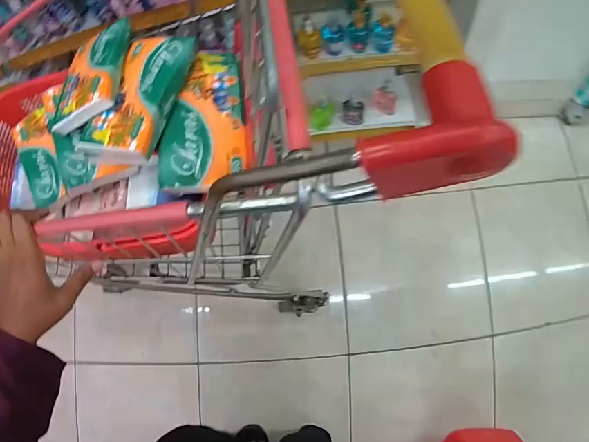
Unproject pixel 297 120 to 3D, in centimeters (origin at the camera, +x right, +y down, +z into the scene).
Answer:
(0.3, -6.2, 26.0)

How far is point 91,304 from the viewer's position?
1175mm

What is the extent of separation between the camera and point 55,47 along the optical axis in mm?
744

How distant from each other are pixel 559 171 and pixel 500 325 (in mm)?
535

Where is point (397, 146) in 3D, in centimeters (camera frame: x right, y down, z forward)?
(4.6, -3.3, 18.4)

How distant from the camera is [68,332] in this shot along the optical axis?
115.9 centimetres

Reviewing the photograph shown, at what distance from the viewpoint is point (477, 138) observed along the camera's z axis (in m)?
0.180

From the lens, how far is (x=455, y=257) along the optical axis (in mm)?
1127

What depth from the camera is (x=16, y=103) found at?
1.956 feet

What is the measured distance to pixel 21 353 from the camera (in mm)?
302

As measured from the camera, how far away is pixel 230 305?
1173 mm

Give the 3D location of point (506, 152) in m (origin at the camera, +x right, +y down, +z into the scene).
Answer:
(0.103, -0.032, 0.184)

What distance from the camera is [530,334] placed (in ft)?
3.437
